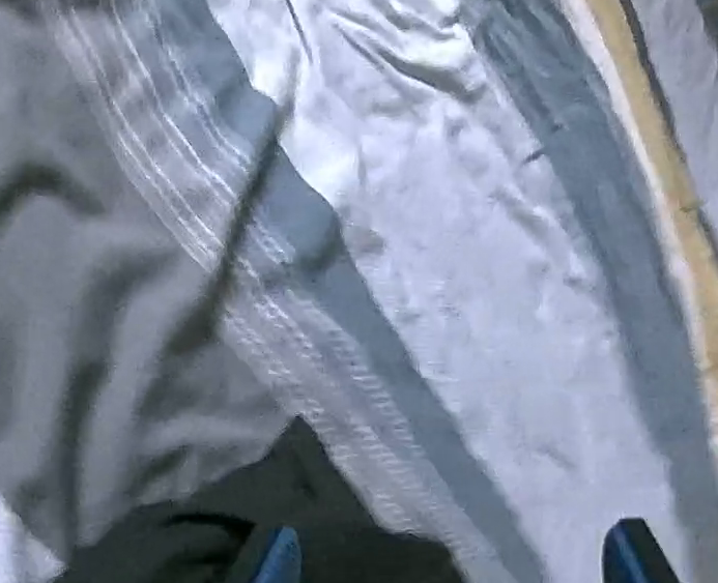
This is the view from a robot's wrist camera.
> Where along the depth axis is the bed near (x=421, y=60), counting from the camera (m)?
0.52 metres.
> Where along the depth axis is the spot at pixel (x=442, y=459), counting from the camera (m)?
0.45 metres.
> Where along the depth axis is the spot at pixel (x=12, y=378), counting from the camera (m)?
0.25 metres.
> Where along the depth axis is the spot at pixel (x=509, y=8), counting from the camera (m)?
0.67 metres.
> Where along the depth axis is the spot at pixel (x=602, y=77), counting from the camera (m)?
0.86 metres.
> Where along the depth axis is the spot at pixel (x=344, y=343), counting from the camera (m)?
0.40 metres.
